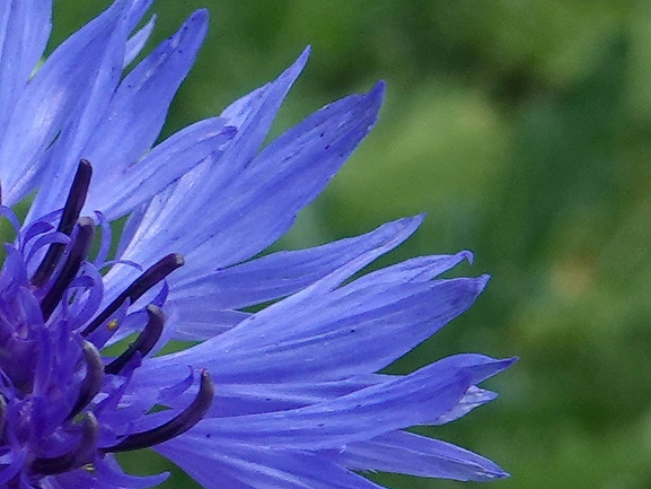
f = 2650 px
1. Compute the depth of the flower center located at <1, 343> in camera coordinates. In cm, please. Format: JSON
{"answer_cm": 11.4}
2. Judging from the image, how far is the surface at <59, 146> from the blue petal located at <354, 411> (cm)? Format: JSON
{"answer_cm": 2.1}
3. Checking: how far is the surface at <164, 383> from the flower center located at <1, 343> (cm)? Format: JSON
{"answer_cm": 0.7}
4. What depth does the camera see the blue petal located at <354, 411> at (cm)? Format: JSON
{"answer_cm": 10.3}
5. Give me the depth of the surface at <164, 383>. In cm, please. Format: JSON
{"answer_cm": 11.4}
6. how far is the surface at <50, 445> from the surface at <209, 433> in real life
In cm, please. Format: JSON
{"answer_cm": 0.7}
